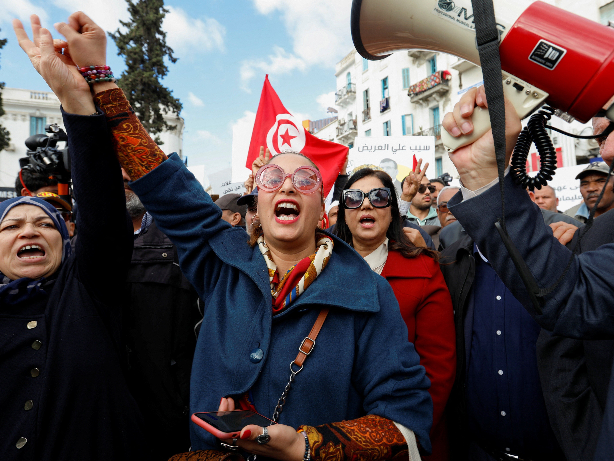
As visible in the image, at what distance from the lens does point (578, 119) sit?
115cm

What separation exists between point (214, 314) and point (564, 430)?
1.56 metres

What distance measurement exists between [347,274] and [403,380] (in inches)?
18.6

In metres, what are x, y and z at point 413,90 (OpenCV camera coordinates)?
(6.61, -8.64, 25.21)

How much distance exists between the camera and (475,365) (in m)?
2.33

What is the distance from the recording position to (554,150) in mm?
1201

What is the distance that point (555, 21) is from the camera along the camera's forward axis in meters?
1.10

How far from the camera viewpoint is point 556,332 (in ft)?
4.07

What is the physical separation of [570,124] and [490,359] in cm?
1490

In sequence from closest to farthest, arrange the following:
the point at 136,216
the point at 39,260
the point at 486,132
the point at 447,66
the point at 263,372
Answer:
the point at 486,132 → the point at 263,372 → the point at 39,260 → the point at 136,216 → the point at 447,66

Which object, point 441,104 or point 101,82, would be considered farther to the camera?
point 441,104

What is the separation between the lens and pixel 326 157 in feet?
18.0

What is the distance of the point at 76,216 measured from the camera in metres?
1.81

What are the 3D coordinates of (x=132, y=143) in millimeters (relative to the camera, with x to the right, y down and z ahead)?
(-692, -345, 1641)

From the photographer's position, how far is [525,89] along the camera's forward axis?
46.0 inches

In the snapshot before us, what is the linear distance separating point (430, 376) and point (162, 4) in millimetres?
22234

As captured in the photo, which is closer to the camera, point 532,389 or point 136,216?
point 532,389

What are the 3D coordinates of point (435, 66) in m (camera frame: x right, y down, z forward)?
(7.79, -9.90, 24.69)

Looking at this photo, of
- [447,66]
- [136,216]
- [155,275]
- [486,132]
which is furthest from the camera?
[447,66]

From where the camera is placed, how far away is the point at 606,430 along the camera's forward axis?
1.07 m

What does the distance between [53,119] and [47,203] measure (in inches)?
1501

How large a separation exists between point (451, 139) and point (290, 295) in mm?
848
